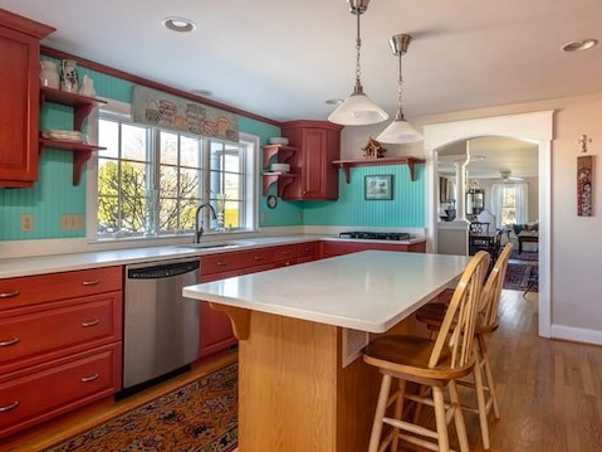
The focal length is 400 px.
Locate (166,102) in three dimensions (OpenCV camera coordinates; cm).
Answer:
(-116, -107, 342)

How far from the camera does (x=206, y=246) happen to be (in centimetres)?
343

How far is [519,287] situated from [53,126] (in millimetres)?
6180

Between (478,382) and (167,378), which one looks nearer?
(478,382)

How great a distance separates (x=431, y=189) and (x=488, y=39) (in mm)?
2141

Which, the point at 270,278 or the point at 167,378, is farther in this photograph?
the point at 167,378

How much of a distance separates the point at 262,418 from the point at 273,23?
2.05 m

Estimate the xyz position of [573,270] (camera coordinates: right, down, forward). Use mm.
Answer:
(2538, 407, 3662)

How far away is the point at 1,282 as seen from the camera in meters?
1.97

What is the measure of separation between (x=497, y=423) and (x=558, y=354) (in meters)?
1.54

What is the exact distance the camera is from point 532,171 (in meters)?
11.4

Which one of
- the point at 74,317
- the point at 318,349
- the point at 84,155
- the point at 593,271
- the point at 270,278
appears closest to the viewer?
the point at 318,349

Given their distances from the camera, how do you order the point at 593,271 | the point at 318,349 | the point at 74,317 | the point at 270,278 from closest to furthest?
1. the point at 318,349
2. the point at 270,278
3. the point at 74,317
4. the point at 593,271

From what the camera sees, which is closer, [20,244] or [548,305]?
[20,244]

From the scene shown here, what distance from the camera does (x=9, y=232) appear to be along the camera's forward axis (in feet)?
8.11

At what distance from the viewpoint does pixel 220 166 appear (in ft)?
13.6

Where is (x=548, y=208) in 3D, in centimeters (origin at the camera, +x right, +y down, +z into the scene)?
(235, -17, 373)

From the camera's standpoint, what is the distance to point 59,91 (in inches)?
97.6

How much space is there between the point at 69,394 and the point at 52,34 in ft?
6.98

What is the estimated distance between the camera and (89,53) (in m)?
2.71

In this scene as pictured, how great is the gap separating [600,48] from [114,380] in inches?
148

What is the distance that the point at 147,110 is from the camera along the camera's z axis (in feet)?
10.7

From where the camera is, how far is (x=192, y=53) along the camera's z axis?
269 centimetres
